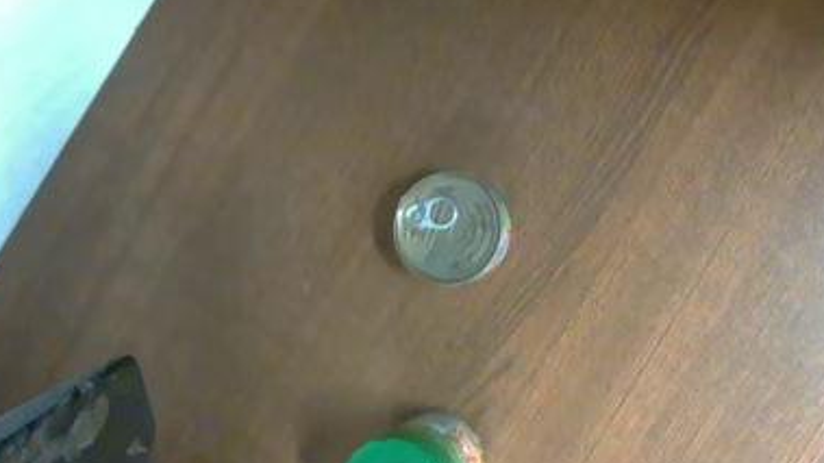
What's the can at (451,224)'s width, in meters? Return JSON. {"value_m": 0.079}
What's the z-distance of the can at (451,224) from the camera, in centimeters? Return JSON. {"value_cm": 47.5}
